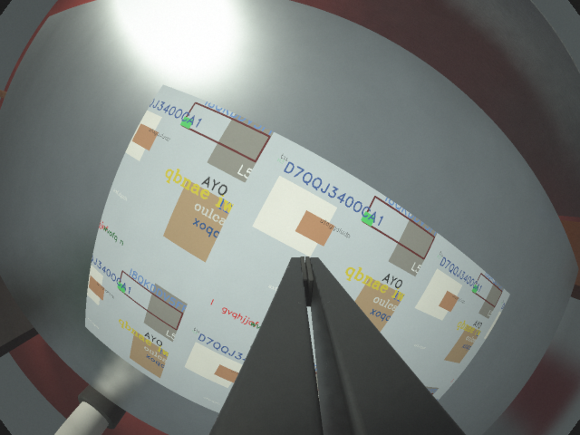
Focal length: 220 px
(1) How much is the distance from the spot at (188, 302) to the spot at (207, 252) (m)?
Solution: Around 0.052 m.
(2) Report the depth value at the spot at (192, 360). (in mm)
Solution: Maybe 176 mm.
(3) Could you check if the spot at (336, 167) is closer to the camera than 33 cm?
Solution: yes
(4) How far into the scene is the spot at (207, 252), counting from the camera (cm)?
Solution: I'd estimate 16.9 cm.
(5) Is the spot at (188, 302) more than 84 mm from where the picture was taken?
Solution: yes
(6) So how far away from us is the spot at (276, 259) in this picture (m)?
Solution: Roughly 0.171 m.
